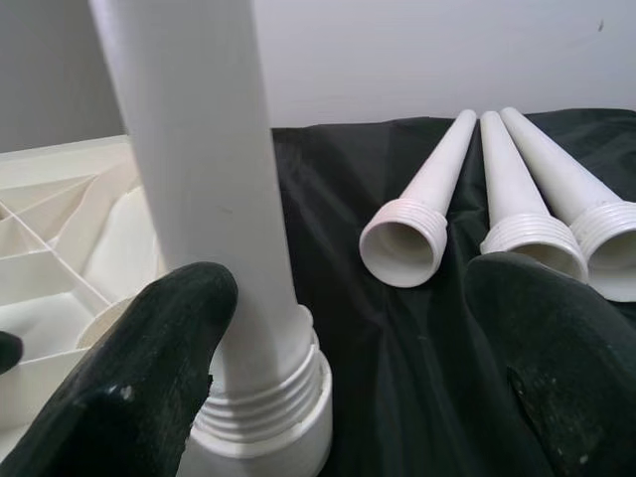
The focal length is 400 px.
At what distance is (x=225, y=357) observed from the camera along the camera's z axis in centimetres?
11.1

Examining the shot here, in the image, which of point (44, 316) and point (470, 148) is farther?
point (470, 148)

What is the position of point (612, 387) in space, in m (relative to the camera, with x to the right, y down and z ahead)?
(0.041, 0.022, 0.056)

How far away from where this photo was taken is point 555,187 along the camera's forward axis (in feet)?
0.863

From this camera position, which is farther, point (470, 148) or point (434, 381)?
point (470, 148)

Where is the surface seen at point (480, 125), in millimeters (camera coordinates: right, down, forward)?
(176, -115, 437)

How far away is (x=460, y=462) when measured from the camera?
135 mm

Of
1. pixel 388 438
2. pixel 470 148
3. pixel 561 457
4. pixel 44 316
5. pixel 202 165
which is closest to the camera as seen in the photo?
pixel 561 457

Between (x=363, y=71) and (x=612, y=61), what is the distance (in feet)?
0.975

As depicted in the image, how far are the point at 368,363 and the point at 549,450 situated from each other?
0.118 m

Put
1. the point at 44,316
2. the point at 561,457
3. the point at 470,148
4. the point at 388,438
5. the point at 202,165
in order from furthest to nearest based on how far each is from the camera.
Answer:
the point at 470,148 > the point at 44,316 > the point at 388,438 > the point at 202,165 > the point at 561,457

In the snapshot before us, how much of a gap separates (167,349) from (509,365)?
6.6 cm

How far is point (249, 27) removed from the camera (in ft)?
0.301

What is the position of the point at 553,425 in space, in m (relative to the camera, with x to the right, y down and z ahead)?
(0.039, 0.033, 0.067)

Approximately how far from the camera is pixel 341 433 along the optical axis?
0.151m

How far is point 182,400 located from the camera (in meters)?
0.069

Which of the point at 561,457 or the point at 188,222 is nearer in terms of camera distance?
the point at 561,457

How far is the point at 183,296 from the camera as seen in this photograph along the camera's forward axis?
0.073m

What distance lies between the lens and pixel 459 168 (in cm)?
33.0

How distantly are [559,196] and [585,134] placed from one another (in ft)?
0.756

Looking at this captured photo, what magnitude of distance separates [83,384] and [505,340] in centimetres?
7.7

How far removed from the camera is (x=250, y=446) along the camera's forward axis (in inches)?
4.61

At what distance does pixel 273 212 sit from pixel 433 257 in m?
0.156
